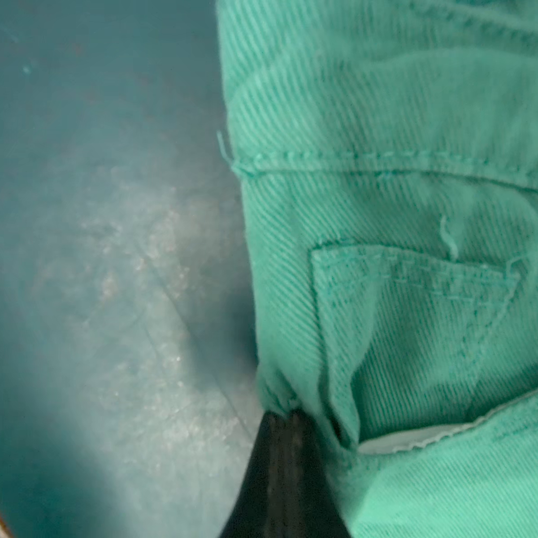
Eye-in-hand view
Needed: the hand-frame displacement taking the fingertips to the pocket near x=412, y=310.
33 millimeters to the right, 41 millimeters up and 5 millimeters forward
Distance and direction, both horizontal and vertical, from the gripper's aim to the cloth near x=477, y=163?
47 millimeters to the right and 75 millimeters up
What is the projected distance from the fingertips to the cloth near x=477, y=163 along the approach direction?
15 millimeters
